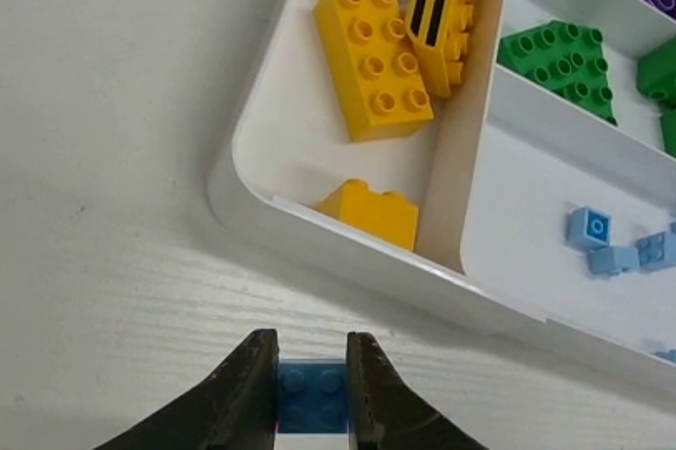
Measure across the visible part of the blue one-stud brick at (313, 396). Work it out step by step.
Real size: about 1.5 cm
Endpoints: (313, 361), (313, 432)
Size in the image = 432 - 361 = 71 px
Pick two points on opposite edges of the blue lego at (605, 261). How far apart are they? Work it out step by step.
Real size: about 2.3 cm
Endpoints: (588, 261), (638, 261)
Size in the image = 638 - 588 = 50 px
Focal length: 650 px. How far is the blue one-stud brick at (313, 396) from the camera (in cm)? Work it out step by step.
Depth = focal length * real size / size in the image = 650 * 1.5 / 71 = 13.7 cm
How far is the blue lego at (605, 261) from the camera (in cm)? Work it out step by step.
Depth = focal length * real size / size in the image = 650 * 2.3 / 50 = 29.9 cm
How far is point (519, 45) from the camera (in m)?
0.29
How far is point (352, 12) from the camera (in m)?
0.27
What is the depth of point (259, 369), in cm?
11.7
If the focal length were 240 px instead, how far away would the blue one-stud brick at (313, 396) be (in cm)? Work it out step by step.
Depth = focal length * real size / size in the image = 240 * 1.5 / 71 = 5.1 cm
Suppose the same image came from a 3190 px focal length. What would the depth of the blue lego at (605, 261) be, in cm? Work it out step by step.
Depth = focal length * real size / size in the image = 3190 * 2.3 / 50 = 146.7 cm
